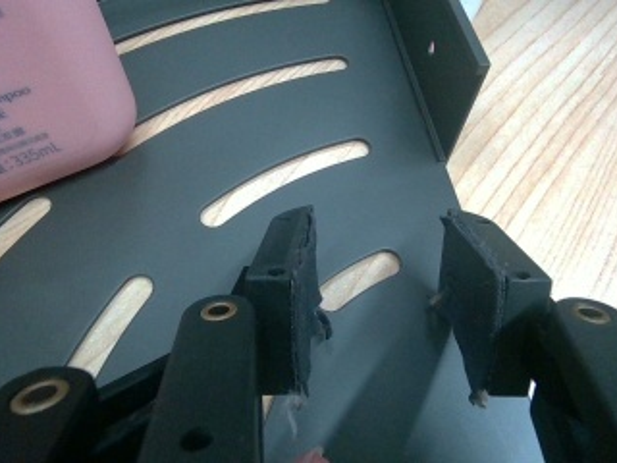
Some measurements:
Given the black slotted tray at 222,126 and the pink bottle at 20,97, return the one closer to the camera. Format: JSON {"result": "pink bottle"}
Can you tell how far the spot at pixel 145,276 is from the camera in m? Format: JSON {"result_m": 0.11}
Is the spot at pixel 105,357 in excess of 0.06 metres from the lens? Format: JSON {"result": true}
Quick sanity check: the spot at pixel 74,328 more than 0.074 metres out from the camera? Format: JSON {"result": true}
